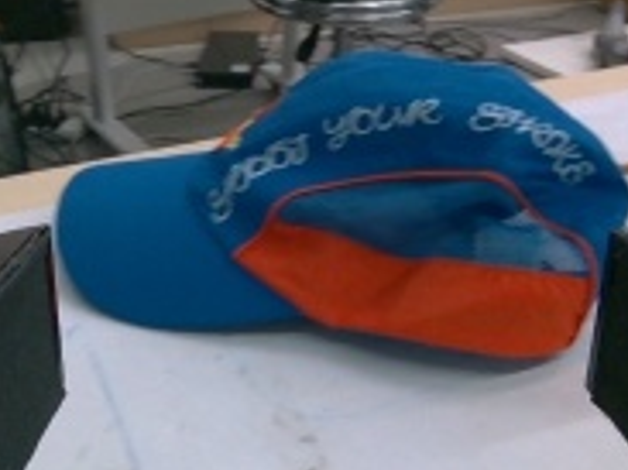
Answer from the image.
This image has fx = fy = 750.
Q: Find a baseball cap. Give the pixel, then the depth in cm.
A: column 334, row 193, 31.6 centimeters
Q: Between the point at column 471, row 320 and the point at column 289, row 228, how far is it? Report lengths in cm. Tell me briefly.
A: They're about 8.4 centimeters apart.
